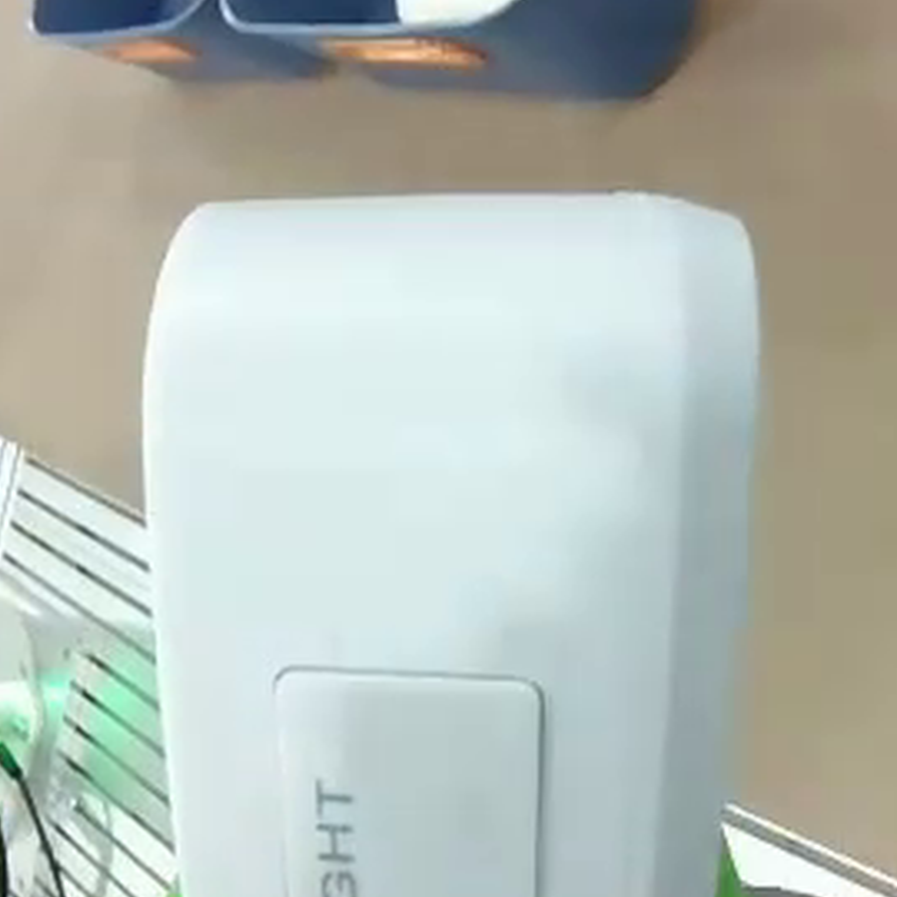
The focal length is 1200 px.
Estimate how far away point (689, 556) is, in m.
0.09
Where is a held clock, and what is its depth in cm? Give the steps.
Position in the image: (453, 672)
Opposite edges: (167, 729), (725, 729)
Size in pixels = 725 − 167 = 558 px
Actual size ≈ 4.3 cm
Depth = focal length × actual size / size in pixels = 1200 × 4.3 / 558 = 9.2 cm
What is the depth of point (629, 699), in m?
0.09
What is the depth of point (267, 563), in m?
0.09
